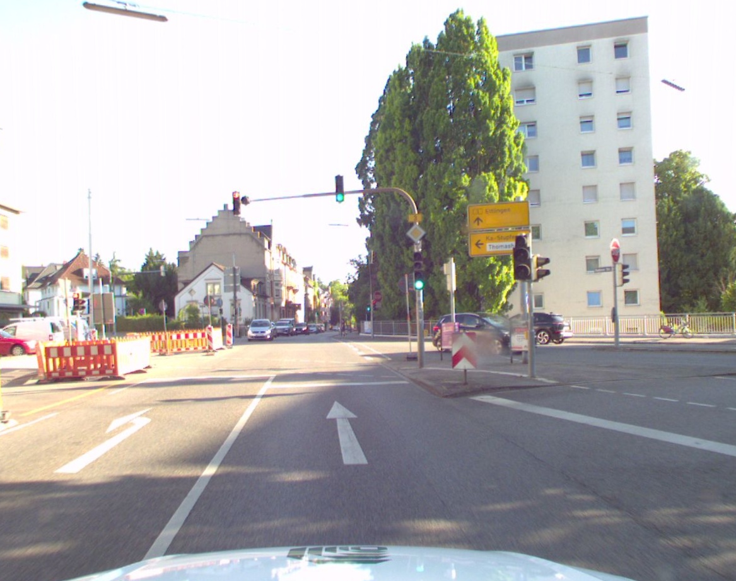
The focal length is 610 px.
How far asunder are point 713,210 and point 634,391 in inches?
2952

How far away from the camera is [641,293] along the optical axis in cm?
4908

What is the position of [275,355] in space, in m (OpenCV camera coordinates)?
(-4.07, 2.79, 26.12)

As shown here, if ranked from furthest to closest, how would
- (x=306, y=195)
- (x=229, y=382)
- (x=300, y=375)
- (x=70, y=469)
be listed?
1. (x=306, y=195)
2. (x=300, y=375)
3. (x=229, y=382)
4. (x=70, y=469)

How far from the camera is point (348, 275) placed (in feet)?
260

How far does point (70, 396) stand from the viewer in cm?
1338

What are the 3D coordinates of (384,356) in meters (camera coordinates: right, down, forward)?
(0.54, 2.62, 24.21)

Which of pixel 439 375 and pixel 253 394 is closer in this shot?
pixel 253 394

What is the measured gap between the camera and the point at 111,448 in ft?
24.3

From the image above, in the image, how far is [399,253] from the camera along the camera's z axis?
1789 inches

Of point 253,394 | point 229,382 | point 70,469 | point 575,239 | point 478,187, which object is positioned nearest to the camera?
point 70,469

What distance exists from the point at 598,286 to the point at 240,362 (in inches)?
1392

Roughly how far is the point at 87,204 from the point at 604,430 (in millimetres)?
36641

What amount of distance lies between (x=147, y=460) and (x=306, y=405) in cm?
446

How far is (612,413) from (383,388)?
5055 mm

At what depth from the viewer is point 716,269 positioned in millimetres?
74195

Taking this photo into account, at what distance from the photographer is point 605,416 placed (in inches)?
375

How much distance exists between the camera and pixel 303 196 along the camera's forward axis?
793 inches

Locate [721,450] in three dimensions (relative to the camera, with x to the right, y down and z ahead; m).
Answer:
(3.93, 1.79, 7.08)

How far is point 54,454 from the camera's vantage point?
711 centimetres

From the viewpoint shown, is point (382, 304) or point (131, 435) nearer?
point (131, 435)

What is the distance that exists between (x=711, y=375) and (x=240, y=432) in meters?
11.9

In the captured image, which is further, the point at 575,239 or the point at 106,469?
the point at 575,239
